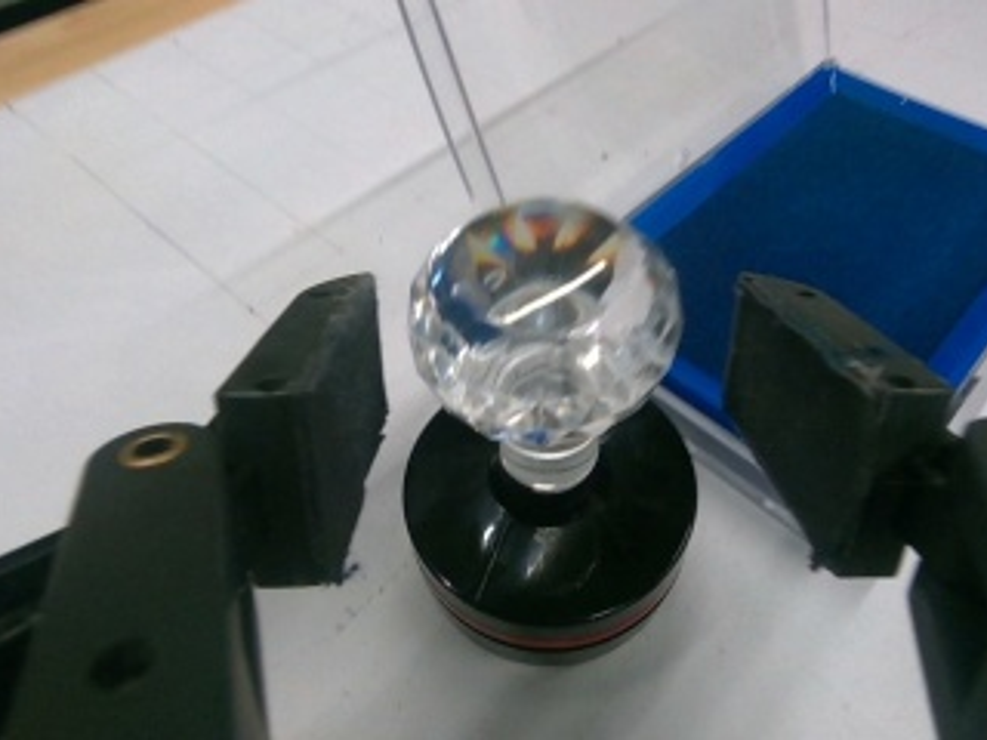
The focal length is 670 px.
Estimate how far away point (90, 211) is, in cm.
20.2
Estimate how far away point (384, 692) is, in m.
0.121
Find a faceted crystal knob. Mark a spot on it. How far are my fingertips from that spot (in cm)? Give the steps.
Where the fingertips would meet: pixel (551, 341), depth ≈ 10.8 cm
Faceted crystal knob: pixel (547, 297), depth ≈ 8.0 cm
Forward = object depth - fingertip depth = 8.0 - 10.8 = -2.8 cm
Right of the fingertips ≈ -0.2 cm
Down from the fingertips ≈ -0.4 cm
Distance = √(forward² + right² + down²) = √((-2.8)² + (-0.2)² + (-0.4)²) = 2.8 cm
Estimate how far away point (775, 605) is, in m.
0.128
